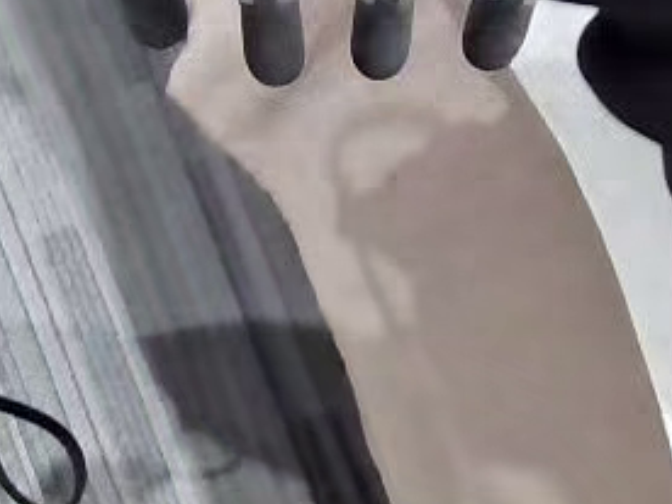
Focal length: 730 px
<question>how far apart the spot at (339, 480) and the spot at (529, 6)
a) 349 mm
b) 799 mm
c) 528 mm
d) 230 mm</question>
<answer>c)</answer>
<question>What's the z-distance of the spot at (339, 480) from the camera?
a) 411 mm
b) 608 mm</question>
<answer>b)</answer>
<question>The spot at (461, 154) vs the spot at (74, 390), which is nearer the lens?
a) the spot at (74, 390)
b) the spot at (461, 154)</question>
<answer>b)</answer>
<question>Depth to the spot at (529, 6), please.
a) 88 mm
b) 130 mm</question>
<answer>b)</answer>
<question>Is the spot at (79, 422) in excess of 300 mm from the lens?
a) Yes
b) No</question>
<answer>a)</answer>
